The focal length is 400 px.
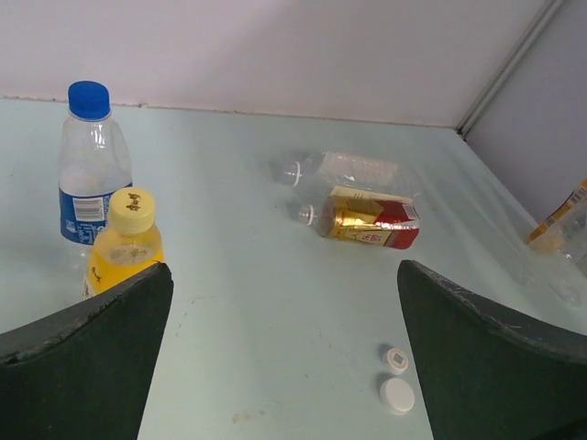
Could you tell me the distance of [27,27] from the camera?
0.559 meters

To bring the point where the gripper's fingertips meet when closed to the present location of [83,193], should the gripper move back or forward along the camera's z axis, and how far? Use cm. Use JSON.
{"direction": "forward", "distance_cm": 20.3}

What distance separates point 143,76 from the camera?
2.192 ft

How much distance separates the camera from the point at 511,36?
34.88 inches

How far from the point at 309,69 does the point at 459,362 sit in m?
0.756

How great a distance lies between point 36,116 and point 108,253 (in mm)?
452

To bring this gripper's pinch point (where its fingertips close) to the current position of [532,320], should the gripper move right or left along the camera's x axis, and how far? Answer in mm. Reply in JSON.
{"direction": "right", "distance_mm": 57}

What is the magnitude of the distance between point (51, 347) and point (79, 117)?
286 mm

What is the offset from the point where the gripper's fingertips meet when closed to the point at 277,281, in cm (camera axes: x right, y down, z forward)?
(-1.7, 6.5, 37.8)

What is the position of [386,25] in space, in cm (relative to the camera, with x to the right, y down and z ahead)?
(17.9, -37.5, 75.8)

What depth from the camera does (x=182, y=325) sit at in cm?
44.6

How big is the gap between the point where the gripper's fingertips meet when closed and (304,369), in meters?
0.345

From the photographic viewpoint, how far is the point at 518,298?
0.655m

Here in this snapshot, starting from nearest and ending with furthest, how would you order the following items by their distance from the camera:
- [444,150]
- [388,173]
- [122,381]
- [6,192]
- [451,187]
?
[122,381]
[6,192]
[388,173]
[451,187]
[444,150]

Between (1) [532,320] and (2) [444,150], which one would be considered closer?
(1) [532,320]

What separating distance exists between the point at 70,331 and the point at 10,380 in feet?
0.061

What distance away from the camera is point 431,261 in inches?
25.47

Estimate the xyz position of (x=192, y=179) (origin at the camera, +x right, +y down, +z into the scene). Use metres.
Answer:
(-0.157, -0.063, 0.608)

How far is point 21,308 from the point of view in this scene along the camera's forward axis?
0.403 metres

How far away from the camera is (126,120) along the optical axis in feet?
2.149

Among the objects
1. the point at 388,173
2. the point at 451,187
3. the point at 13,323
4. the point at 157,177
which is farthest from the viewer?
the point at 451,187

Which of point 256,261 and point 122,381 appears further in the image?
point 256,261

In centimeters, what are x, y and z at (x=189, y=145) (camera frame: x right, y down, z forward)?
(-17.5, -12.6, 66.0)

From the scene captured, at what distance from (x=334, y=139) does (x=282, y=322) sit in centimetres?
44.4

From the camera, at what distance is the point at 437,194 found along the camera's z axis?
2.588 feet

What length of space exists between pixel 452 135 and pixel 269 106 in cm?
49.1

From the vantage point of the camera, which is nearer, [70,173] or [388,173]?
[70,173]
